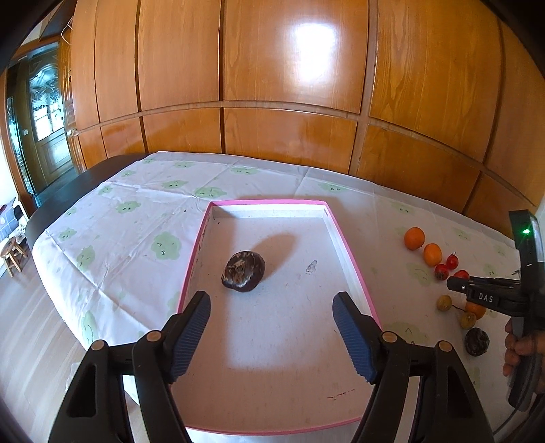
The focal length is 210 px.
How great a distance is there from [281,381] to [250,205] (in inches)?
9.85

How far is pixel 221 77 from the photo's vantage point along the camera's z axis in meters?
0.447

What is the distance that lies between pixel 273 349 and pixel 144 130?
0.850 meters

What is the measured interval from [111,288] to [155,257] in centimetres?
8.2

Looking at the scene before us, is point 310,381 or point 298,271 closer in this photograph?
point 310,381

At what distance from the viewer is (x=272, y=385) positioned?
0.500 ft

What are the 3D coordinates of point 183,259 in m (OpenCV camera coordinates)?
(-0.118, 0.030, 0.266)

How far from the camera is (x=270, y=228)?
0.315 metres

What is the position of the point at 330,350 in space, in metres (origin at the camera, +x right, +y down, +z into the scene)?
(0.059, 0.111, 0.179)

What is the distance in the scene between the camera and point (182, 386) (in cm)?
14.2

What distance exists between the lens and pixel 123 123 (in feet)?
2.061

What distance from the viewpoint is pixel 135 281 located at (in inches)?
9.10

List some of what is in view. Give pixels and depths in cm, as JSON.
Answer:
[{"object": "pink-edged tray", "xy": [269, 202], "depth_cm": 32.5}, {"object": "dark wrinkled fruit", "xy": [243, 275], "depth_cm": 21.5}, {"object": "wood-panelled wall", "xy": [289, 85], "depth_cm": 41.6}]

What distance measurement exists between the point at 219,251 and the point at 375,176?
448 mm

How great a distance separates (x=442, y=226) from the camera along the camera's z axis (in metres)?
0.364

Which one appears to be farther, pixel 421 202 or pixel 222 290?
pixel 421 202

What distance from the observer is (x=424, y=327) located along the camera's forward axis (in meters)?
0.195

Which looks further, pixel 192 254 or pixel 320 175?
pixel 320 175
